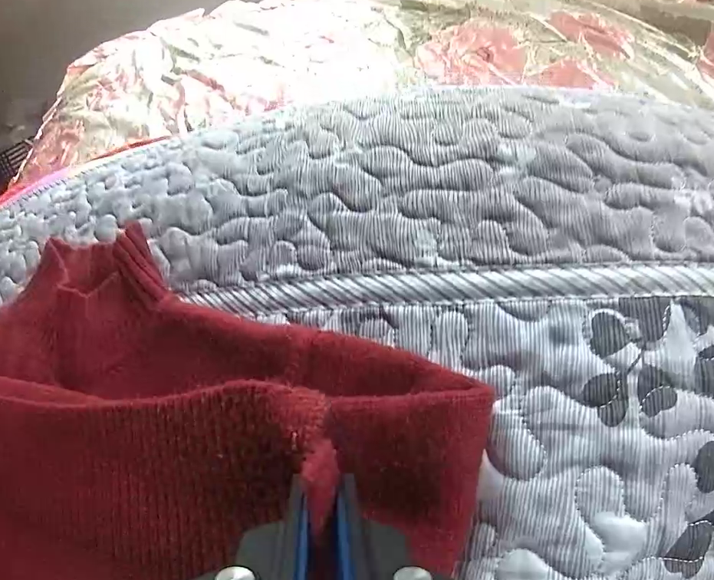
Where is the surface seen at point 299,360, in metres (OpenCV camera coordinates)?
(-0.024, 0.030, 0.196)

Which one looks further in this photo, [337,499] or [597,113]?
[597,113]

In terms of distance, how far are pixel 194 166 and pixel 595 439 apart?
268mm

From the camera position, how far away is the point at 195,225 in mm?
261

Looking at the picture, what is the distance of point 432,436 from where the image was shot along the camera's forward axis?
6.24 inches

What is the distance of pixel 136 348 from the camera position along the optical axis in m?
0.241

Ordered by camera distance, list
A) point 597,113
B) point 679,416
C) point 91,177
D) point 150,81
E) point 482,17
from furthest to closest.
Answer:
point 150,81 > point 482,17 > point 91,177 > point 597,113 > point 679,416

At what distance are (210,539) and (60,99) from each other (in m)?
1.312

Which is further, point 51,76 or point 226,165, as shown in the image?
point 51,76

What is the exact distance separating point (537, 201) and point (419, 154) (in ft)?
0.209

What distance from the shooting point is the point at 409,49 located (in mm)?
757

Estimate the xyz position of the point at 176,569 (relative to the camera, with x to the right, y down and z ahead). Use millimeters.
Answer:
(-56, 84, 118)

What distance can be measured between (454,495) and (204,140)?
267 mm

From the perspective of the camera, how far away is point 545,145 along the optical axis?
8.31 inches

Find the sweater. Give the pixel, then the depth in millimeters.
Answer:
(51, 486), 131 millimeters

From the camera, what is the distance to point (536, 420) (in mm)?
168

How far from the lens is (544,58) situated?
2.213 ft

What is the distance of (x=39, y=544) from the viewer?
0.136 m
